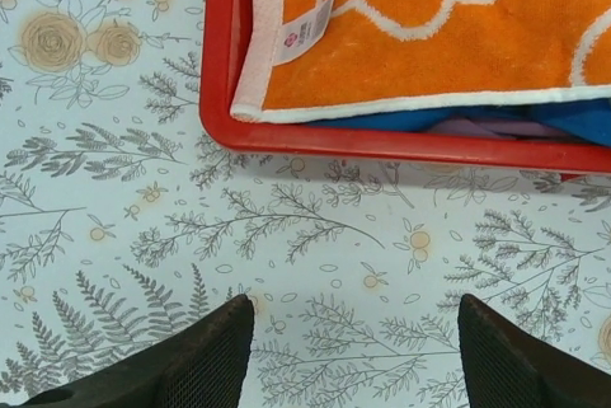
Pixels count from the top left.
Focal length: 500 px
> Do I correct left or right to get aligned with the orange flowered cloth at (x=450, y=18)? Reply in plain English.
In this image, the orange flowered cloth at (x=450, y=18) sits on the gripper's right.
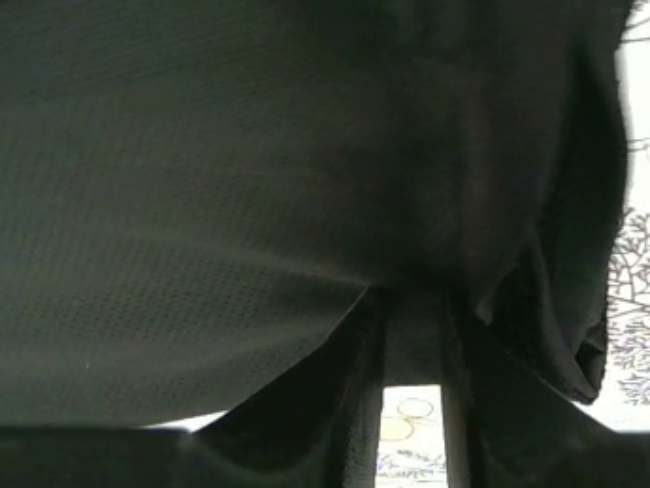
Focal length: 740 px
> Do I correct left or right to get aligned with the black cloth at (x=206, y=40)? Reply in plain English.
In this image, the black cloth at (x=206, y=40) sits on the gripper's left.
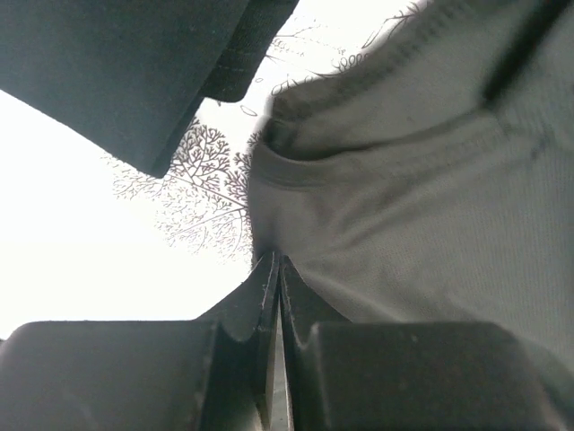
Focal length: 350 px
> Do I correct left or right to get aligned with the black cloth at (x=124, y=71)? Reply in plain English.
In this image, the black cloth at (x=124, y=71) sits on the gripper's left.
